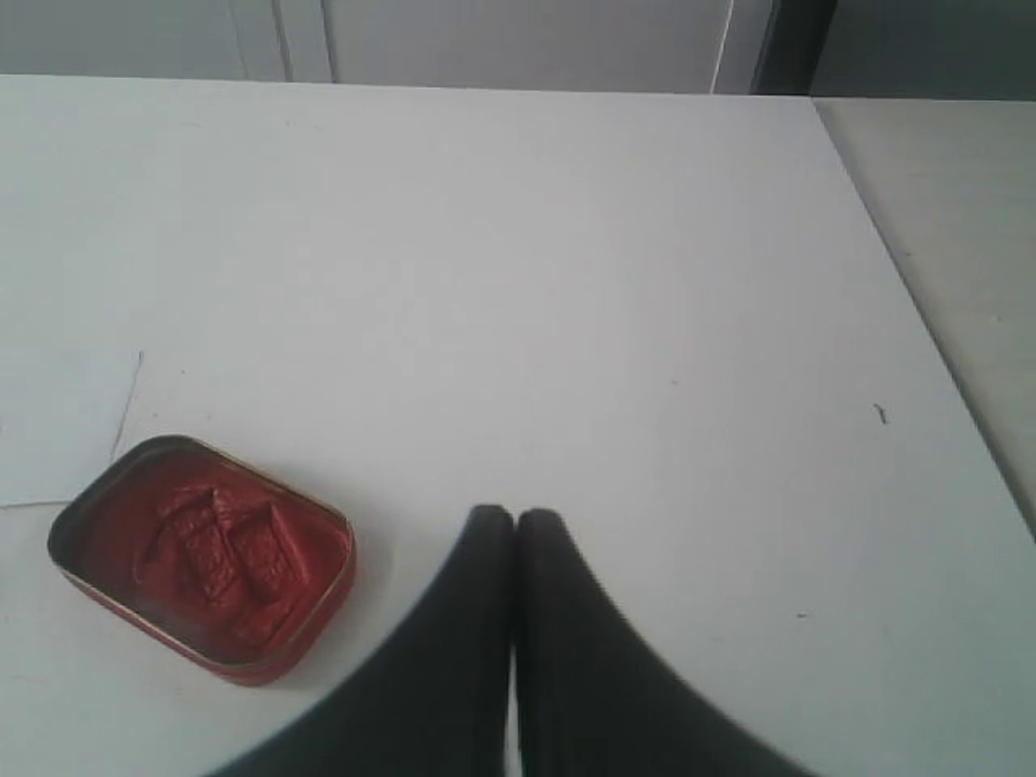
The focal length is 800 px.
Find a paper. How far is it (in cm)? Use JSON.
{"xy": [57, 424], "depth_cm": 44.0}
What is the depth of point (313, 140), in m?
0.639
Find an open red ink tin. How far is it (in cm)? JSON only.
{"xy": [204, 552], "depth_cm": 37.4}
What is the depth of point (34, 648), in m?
0.356
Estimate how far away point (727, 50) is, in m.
0.764
